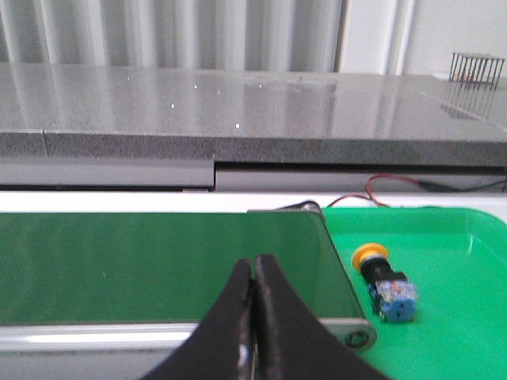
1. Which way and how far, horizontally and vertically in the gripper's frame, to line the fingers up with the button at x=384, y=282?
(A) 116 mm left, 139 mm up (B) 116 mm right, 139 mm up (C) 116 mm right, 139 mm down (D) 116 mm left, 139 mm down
C
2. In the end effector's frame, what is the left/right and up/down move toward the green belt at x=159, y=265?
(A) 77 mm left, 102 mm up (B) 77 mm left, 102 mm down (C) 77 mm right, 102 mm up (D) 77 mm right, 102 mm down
B
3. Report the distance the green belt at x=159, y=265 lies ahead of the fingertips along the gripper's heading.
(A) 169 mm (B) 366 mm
A
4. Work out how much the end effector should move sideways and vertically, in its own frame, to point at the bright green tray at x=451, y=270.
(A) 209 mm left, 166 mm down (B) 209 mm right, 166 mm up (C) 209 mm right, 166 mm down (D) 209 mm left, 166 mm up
C
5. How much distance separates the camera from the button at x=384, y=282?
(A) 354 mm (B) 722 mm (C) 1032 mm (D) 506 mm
A
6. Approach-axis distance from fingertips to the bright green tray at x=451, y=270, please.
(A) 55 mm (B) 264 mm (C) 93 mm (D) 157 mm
B
